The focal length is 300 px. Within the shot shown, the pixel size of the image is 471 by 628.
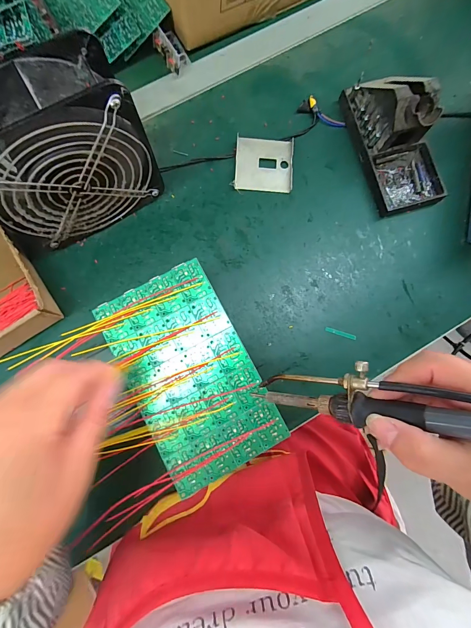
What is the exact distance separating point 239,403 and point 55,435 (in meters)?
0.14

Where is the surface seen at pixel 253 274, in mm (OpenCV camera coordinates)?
(21, -45, 349)

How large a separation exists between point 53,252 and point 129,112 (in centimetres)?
18.4

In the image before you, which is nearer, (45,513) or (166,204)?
(45,513)

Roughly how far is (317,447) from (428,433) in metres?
0.23

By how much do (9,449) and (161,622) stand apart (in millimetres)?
145

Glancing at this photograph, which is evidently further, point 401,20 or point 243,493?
point 401,20

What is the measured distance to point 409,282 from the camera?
35.5cm

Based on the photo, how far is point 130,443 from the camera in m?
0.25

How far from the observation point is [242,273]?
349 mm

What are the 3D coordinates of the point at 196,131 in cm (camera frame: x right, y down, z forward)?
(-4.8, -22.7, 37.5)

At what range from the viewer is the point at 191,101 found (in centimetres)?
38.3

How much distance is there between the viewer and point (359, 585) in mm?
180

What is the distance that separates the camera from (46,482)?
154 mm

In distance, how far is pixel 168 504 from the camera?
0.29m

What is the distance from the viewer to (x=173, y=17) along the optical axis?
0.37 metres

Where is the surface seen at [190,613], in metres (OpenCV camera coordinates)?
(-0.028, 0.185, 0.187)

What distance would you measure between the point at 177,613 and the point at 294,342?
0.24m

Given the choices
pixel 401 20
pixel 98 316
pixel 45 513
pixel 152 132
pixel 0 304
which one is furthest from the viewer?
pixel 401 20

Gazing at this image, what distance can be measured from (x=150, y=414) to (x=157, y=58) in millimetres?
446

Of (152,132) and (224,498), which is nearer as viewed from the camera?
(224,498)

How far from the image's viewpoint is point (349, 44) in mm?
399

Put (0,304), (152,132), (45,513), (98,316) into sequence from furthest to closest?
(152,132) > (0,304) > (98,316) > (45,513)
